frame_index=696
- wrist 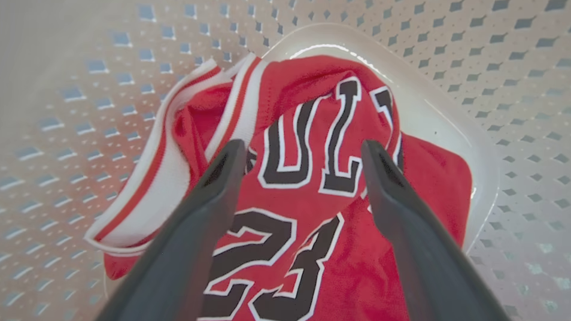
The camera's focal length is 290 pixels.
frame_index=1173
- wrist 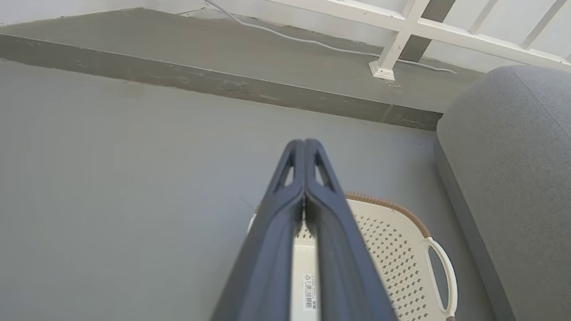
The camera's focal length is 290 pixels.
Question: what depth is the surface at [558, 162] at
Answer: Maybe 42.1 centimetres.

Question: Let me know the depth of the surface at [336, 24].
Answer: Maybe 97.1 centimetres.

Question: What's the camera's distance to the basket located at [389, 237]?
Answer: Its depth is about 52.6 centimetres.

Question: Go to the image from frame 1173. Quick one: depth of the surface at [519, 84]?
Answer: It's roughly 51.3 centimetres from the lens.

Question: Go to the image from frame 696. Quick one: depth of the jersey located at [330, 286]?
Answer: Maybe 15.8 centimetres.

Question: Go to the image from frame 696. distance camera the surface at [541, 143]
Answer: Its depth is about 13.3 centimetres.

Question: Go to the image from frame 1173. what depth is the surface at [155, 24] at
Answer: I'd say 77.5 centimetres.

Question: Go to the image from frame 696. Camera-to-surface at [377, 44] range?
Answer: Its depth is about 16.0 centimetres.

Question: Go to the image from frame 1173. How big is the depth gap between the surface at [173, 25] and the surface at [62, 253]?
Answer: Depth difference is 31.4 centimetres.

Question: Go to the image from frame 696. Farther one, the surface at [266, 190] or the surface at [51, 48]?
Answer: That's the surface at [266, 190].

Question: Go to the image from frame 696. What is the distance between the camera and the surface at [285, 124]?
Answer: The surface at [285, 124] sits about 12.1 centimetres away.

